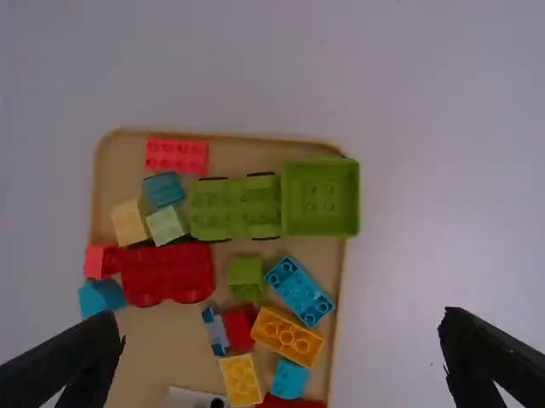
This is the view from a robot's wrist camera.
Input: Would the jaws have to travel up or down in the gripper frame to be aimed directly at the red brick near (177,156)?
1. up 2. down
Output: 2
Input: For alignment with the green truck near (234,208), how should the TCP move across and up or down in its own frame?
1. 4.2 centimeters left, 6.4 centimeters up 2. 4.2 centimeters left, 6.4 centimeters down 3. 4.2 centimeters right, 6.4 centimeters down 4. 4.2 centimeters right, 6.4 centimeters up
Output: 2
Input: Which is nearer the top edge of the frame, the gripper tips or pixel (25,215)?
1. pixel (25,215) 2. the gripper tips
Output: 1
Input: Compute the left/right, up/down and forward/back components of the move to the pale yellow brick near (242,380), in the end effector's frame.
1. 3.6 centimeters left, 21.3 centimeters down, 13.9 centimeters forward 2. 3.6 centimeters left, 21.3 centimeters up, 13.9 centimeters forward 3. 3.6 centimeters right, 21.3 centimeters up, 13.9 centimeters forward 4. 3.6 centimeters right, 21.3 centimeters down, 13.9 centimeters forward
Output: 1
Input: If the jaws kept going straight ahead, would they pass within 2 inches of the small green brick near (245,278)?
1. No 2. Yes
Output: 1
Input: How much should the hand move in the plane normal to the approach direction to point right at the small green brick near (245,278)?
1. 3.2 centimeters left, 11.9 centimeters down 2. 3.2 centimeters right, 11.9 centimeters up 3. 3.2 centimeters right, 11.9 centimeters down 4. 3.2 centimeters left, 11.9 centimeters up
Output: 1
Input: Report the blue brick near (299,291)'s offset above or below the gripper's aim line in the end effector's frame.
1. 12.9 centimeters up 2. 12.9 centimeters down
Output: 2
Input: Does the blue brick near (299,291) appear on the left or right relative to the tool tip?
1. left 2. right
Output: 2
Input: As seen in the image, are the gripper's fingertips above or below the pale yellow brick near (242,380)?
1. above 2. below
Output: 1
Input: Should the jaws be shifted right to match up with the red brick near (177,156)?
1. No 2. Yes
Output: 1
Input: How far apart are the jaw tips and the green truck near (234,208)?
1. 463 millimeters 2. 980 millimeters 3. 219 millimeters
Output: 3
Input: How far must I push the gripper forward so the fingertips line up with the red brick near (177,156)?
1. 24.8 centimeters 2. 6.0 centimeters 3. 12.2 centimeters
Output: 1
